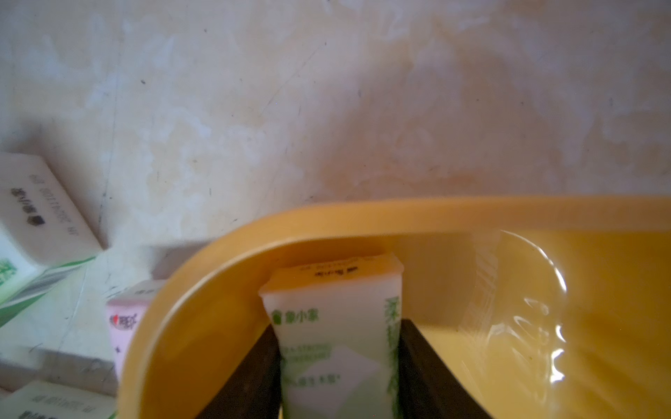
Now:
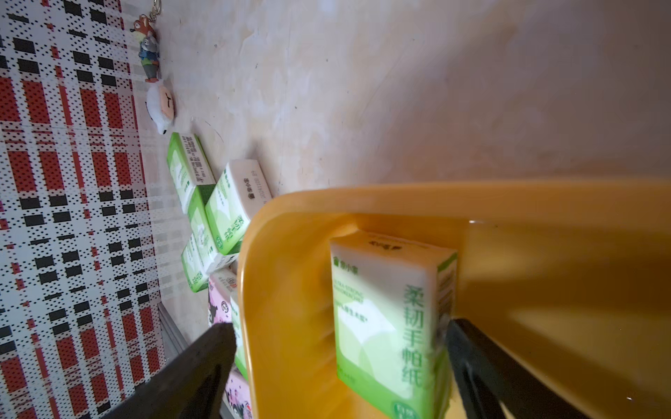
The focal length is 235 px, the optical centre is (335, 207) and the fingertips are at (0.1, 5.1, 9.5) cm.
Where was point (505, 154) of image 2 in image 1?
[407, 165]
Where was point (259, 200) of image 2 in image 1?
[57, 226]
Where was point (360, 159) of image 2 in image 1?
[261, 164]
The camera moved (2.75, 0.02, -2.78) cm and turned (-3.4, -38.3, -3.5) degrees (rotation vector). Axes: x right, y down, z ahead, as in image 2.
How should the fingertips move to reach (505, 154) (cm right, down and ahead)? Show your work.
Match in image 1: (407, 165)
Lens distortion: small
Corrected for the turn = (407, 165) rotated by (3.4, 38.3, 3.5) degrees = (686, 130)
Parallax in x = 686 - 505 = 181 px
Pixels from centre = 686 - 335 = 351 px
Depth = (focal length * move right - pixels from centre * move ahead) / parallax = (235 * 2.75 - 351 * (-2.78)) / 181 = (646.25 - (-975.78)) / 181 = 1622.03 / 181 = 9.0 cm
Right of the camera = (x - centre x) * depth / focal length = (505 - 335) * 9.0 / 235 = 6.5 cm
Down from the camera = (y - centre y) * depth / focal length = (154 - 207) * 9.0 / 235 = -2.0 cm
Offset = (right, down, depth) - fingertips = (6.5, -2.0, 9.0) - (0.1, 5.1, 9.5) = (6.4, -7.1, -0.5) cm
Between the fingers? no
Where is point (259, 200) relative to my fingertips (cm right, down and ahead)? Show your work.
Match in image 1: (57, 226)
Lens distortion: small
Corrected for the turn = (57, 226) rotated by (3.4, 38.3, 3.5) degrees = (287, 200)
Parallax in x = 287 - 259 = 28 px
Pixels from centre = 287 - 335 = -48 px
Depth = (focal length * move right - pixels from centre * move ahead) / parallax = (235 * 2.75 - (-48) * (-2.78)) / 28 = (646.25 - 133.44) / 28 = 512.81 / 28 = 18.3 cm
Right of the camera = (x - centre x) * depth / focal length = (259 - 335) * 18.3 / 235 = -5.9 cm
Down from the camera = (y - centre y) * depth / focal length = (200 - 207) * 18.3 / 235 = -0.5 cm
Offset = (right, down, depth) - fingertips = (-5.9, -0.5, 18.3) - (0.1, 5.1, 9.5) = (-6.0, -5.6, 8.8) cm
Between the fingers? no
